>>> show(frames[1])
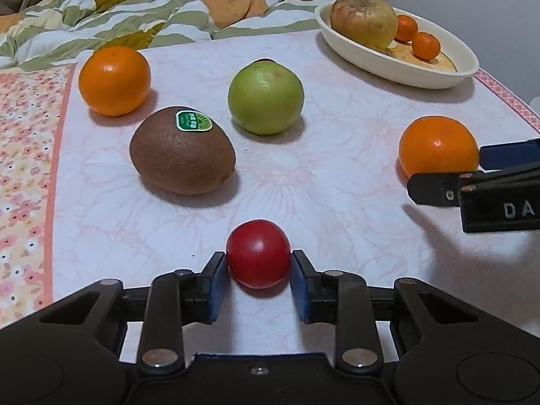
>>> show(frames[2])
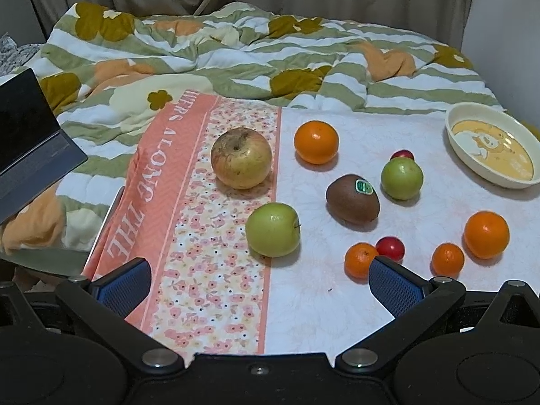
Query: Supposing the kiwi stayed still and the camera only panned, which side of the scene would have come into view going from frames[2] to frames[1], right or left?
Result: Right.
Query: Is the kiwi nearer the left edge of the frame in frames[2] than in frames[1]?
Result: No.
